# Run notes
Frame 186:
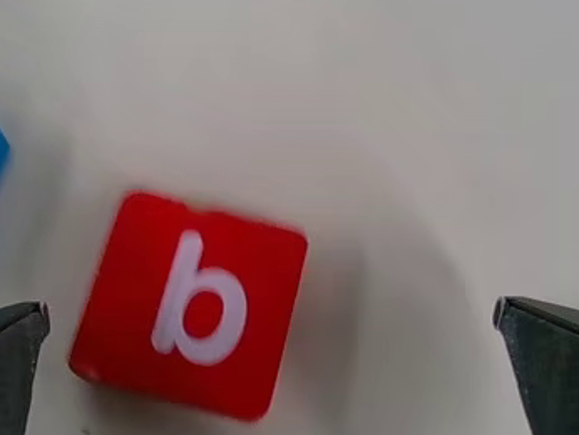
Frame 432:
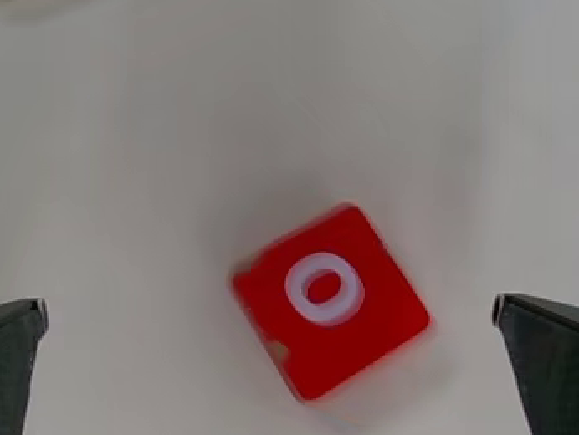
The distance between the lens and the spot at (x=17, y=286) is 155 mm.
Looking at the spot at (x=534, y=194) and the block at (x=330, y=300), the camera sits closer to the block at (x=330, y=300).
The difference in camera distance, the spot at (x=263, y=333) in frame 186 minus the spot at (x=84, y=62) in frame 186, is -30 mm.
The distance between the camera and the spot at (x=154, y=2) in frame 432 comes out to 178 mm.
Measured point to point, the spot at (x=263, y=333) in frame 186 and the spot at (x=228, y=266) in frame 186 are 12 mm apart.
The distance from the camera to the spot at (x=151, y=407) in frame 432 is 146 mm.
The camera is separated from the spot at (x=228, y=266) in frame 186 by 107 mm.
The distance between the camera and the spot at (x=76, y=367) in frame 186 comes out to 100 mm.
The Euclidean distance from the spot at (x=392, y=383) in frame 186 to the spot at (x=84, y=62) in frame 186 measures 87 mm.
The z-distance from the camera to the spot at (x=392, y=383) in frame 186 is 115 mm.
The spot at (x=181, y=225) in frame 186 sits 109 mm from the camera.
